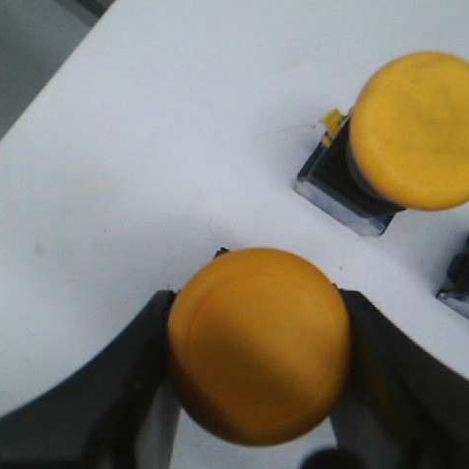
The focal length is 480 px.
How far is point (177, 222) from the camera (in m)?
0.180
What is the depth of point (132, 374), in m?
0.080
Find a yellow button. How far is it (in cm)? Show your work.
Location: (258, 357)
Edges: (259, 248), (259, 446)
Size in the image = 446 − 248 = 198 px
Physical size ≈ 4.0 cm
Depth = focal length × physical size ÷ size in the image = 480 × 4.0 ÷ 198 = 9.7 cm
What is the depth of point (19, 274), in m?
0.173
